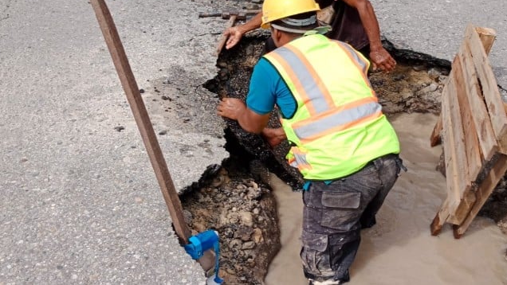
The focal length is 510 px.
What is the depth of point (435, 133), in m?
4.06
